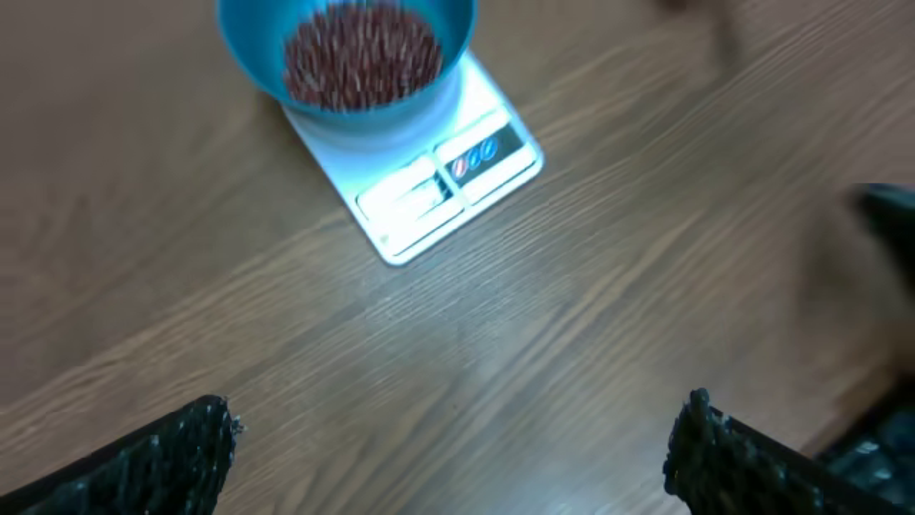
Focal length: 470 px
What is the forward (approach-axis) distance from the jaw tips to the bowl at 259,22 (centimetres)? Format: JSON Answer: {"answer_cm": 30.3}
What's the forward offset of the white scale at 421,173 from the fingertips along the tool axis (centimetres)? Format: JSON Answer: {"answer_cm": 28.8}
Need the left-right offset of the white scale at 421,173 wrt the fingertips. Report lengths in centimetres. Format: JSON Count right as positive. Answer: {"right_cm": -3.0}
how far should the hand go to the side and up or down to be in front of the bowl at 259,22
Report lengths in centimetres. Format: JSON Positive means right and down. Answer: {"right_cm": -14.5, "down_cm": -7.9}
